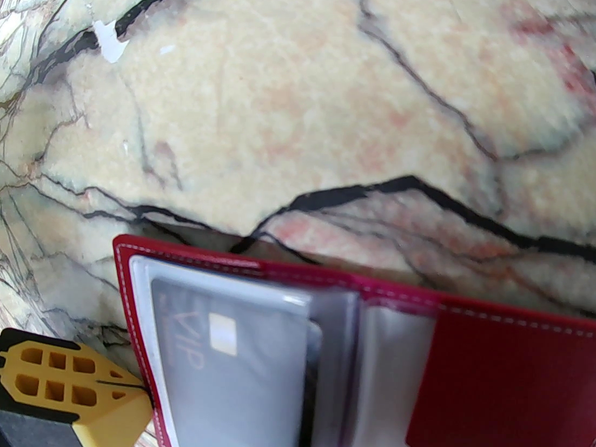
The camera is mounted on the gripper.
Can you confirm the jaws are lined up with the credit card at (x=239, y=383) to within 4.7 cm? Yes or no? Yes
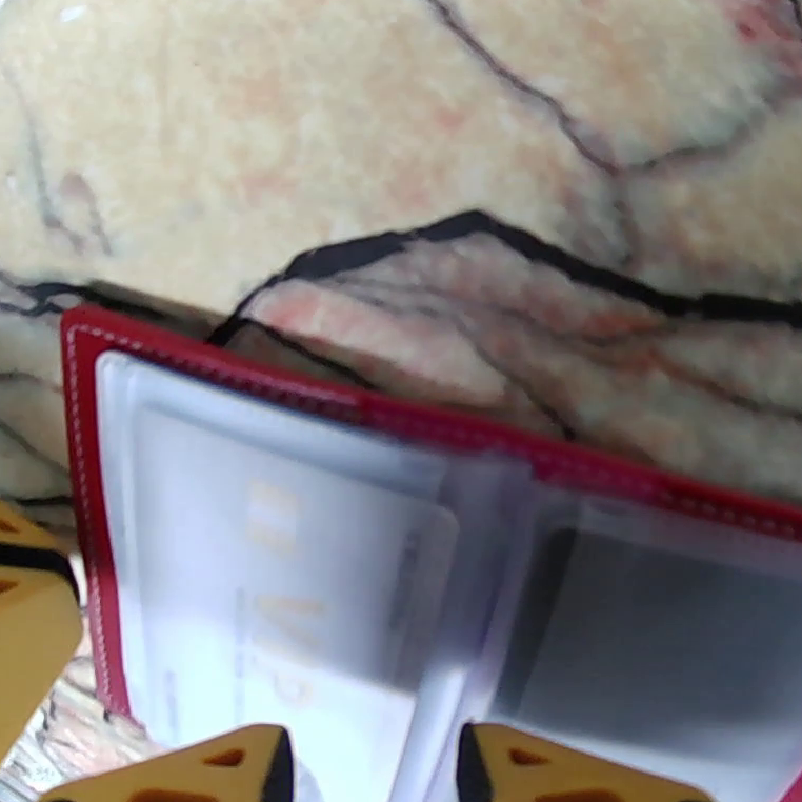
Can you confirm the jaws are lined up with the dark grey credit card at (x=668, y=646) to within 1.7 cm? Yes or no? No
